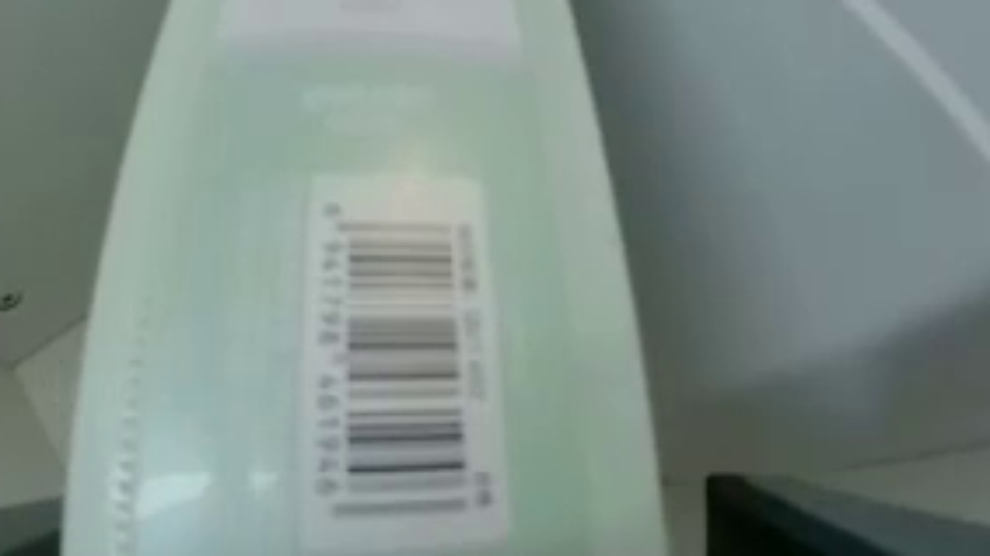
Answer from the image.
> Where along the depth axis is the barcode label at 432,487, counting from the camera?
About 5.0 centimetres.
